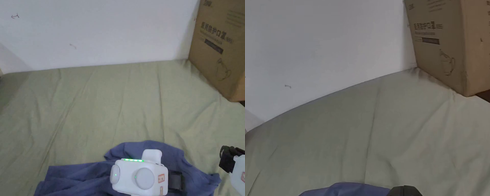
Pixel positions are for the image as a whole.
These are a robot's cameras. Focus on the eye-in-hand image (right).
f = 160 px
The spot at column 412, row 183 has a depth from the camera of three hundred two millimetres.
Looking through the camera, the spot at column 344, row 93 is about one thousand one millimetres away.
Between the spot at column 282, row 133 and the spot at column 320, row 84, the greater distance from the camera belongs to the spot at column 320, row 84.
The spot at column 430, row 54 is more remote from the camera than the spot at column 484, row 44 by three hundred forty-one millimetres.
